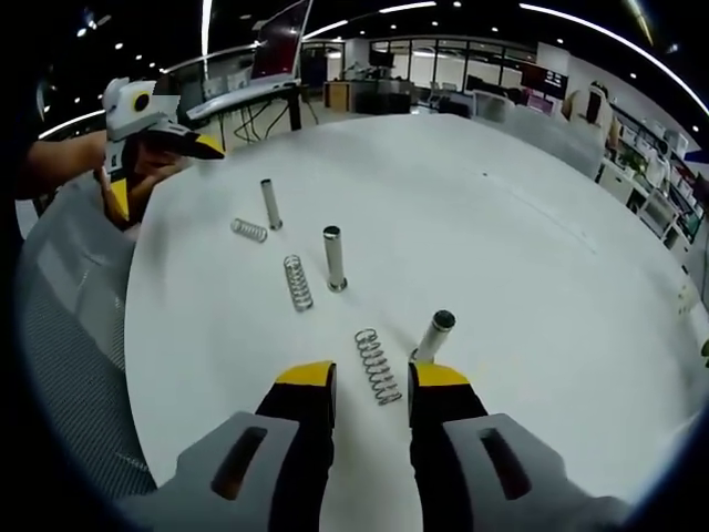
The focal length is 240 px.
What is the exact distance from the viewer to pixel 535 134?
699mm

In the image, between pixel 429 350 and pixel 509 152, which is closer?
pixel 429 350

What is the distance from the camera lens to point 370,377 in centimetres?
14.2

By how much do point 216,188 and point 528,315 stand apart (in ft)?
1.547

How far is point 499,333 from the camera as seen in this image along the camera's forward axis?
0.163 meters

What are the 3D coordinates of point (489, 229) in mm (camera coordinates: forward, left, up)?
(260, -155, 38)

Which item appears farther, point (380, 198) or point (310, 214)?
point (380, 198)

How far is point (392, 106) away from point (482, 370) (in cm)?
523.9

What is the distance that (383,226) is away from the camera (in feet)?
0.842

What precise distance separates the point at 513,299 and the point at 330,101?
5355 mm

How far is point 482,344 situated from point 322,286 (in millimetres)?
139

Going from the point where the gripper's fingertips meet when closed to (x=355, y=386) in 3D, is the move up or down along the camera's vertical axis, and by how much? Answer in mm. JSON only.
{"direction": "down", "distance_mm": 20}

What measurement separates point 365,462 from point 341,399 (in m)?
0.046

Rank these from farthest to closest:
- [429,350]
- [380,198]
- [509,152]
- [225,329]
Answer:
[509,152], [380,198], [225,329], [429,350]

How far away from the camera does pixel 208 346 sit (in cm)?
14.8

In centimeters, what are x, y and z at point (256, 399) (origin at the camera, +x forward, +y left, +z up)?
(12.5, 7.2, -9.3)

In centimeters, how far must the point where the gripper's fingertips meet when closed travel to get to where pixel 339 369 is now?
3.1

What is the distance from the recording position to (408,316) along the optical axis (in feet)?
0.580

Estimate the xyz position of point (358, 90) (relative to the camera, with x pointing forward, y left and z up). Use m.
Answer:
(3.892, 0.105, 3.488)

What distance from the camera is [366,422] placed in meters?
0.120

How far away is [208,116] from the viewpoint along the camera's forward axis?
0.333 m

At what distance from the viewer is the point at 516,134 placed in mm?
766

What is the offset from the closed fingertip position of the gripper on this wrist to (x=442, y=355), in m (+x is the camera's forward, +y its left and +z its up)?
(0.028, -0.053, -0.006)

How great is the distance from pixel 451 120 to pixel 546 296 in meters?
0.931

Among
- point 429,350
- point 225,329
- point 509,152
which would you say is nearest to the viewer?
point 429,350

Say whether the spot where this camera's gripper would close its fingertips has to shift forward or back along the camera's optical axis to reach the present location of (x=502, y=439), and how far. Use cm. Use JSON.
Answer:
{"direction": "back", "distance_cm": 8.3}
